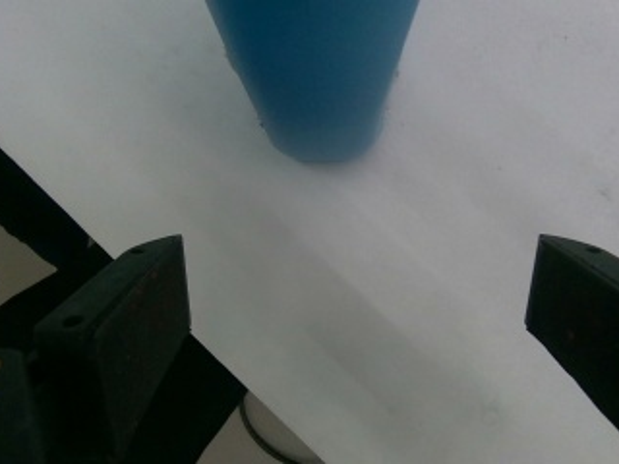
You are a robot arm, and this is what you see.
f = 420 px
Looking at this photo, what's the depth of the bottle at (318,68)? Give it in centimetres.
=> 8.3 centimetres
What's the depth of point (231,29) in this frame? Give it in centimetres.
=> 7.8 centimetres
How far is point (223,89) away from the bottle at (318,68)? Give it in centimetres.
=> 9.0 centimetres
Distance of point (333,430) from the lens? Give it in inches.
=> 5.9 inches
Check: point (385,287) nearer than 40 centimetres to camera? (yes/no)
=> yes
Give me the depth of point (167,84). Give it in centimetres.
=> 16.5 centimetres
